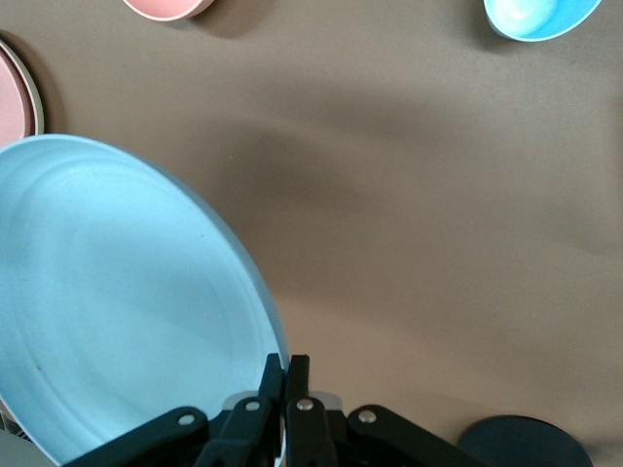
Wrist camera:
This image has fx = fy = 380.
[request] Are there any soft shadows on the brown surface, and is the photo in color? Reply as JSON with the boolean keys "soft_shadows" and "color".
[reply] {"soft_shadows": true, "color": true}
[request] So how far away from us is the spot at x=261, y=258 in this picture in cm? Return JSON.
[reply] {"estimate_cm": 49.6}
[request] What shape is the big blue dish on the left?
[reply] Round
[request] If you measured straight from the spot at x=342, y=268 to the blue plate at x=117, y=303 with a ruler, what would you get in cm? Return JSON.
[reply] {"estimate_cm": 29.8}
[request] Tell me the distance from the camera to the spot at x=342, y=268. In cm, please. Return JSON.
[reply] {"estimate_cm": 46.6}
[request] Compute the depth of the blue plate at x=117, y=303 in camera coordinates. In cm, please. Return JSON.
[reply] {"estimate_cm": 20.3}
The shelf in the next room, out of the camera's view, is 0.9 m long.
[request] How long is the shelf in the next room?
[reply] The shelf in the next room is 0.9 m long.
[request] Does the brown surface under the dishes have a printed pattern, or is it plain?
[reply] Plain, no printed pattern
